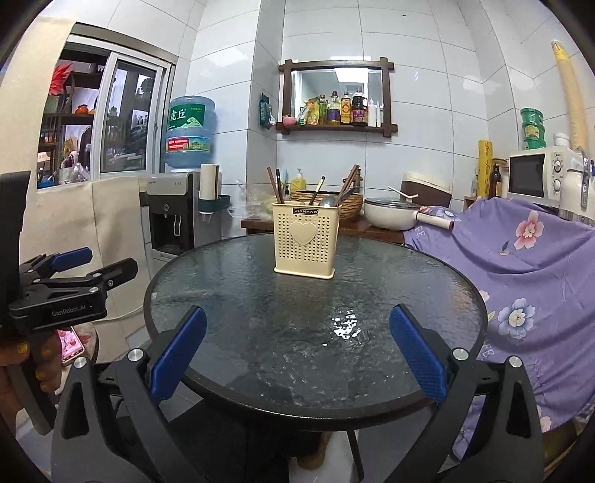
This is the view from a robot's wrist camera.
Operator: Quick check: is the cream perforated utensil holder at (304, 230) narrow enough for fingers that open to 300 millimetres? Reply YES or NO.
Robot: YES
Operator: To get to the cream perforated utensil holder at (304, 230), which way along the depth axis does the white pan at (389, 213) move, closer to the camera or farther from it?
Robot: closer
